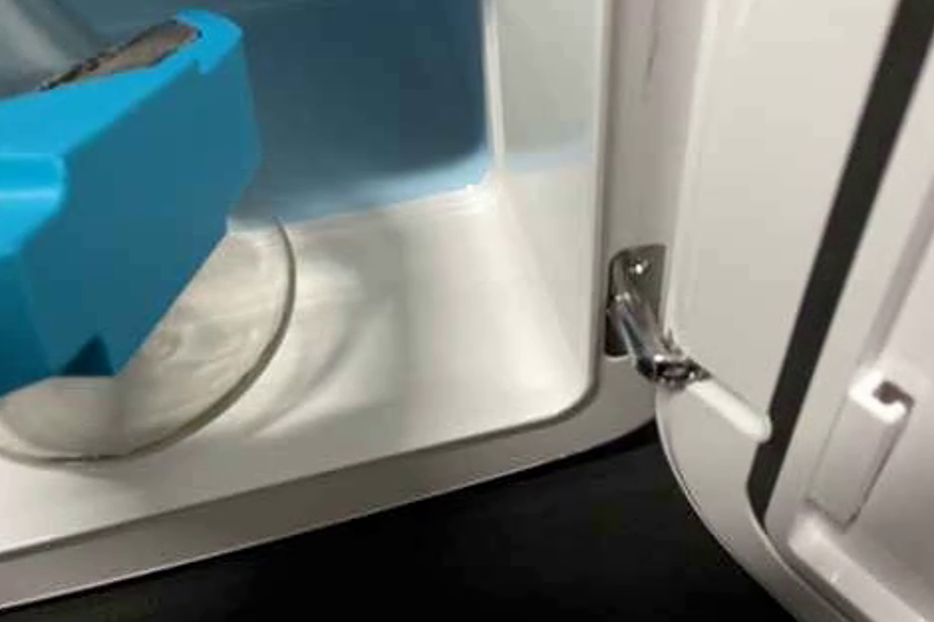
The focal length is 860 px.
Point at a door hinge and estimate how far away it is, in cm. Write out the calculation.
Pixel: (634, 334)
Opposite edges: (619, 253), (666, 386)
Size in pixels = sqrt((666 - 619)**2 + (386 - 253)**2) = 141 px
Real size ~ 2.9 cm
Distance = focal length * real size / size in pixels = 860 * 2.9 / 141 = 17.7 cm
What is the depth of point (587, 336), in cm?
19.2
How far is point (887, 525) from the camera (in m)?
0.159
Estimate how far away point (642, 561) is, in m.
0.210
